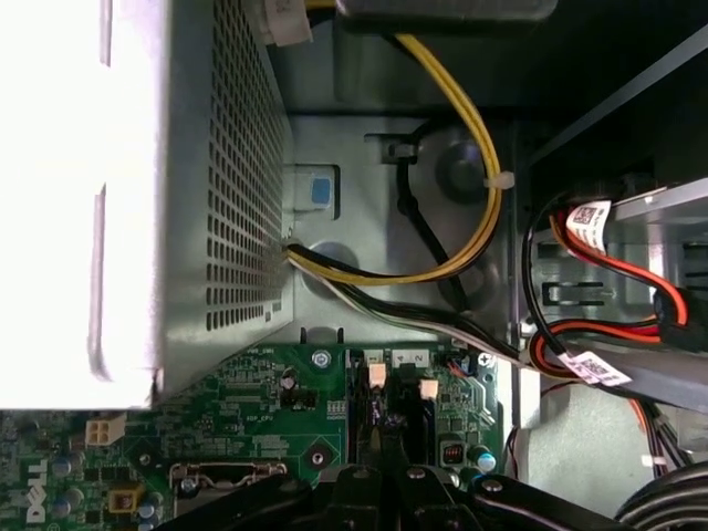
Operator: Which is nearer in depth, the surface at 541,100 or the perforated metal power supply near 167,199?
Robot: The perforated metal power supply near 167,199, it seems.
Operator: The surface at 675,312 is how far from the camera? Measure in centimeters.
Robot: 12.6 cm, roughly.
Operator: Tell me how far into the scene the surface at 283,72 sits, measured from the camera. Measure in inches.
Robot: Maybe 6.6 in.
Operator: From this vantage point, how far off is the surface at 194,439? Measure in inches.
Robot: It's about 7.6 in away.
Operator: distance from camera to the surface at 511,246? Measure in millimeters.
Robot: About 210 mm from the camera.
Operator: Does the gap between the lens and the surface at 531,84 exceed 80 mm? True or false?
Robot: true
